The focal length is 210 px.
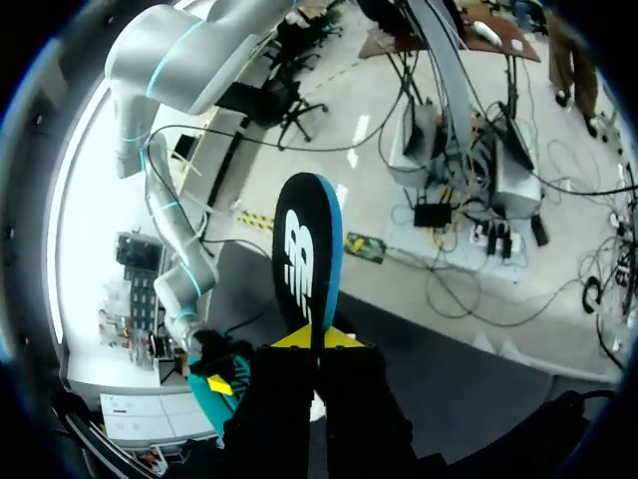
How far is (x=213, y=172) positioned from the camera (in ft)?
9.144

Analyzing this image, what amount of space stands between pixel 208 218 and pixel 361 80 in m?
2.837

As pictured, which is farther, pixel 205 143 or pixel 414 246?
pixel 205 143

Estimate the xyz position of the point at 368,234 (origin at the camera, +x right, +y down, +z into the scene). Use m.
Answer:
(0.305, -0.069, 1.300)

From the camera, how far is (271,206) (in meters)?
1.992

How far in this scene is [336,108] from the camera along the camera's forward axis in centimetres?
173.8

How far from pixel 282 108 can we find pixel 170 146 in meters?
1.779

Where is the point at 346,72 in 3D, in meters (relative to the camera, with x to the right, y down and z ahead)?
(0.303, -1.965, 1.794)

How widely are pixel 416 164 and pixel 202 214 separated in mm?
2979

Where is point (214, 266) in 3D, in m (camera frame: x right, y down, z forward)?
(-0.271, 0.057, 0.495)

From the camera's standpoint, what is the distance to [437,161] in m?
0.793

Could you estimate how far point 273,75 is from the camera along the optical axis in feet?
4.206

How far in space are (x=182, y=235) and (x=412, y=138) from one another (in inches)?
35.35

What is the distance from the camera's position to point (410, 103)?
29.13 inches

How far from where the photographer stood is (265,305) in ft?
2.062

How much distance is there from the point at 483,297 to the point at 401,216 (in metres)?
0.634

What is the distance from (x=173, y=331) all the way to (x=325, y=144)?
5.779 ft

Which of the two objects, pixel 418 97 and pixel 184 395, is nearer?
pixel 418 97

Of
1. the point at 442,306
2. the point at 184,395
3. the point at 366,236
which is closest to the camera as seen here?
the point at 442,306

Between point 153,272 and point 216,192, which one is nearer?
point 153,272

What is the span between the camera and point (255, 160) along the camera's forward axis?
2.416 m

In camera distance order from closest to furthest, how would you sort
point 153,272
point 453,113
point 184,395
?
point 453,113 < point 153,272 < point 184,395

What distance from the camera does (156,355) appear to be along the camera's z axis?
1780 mm
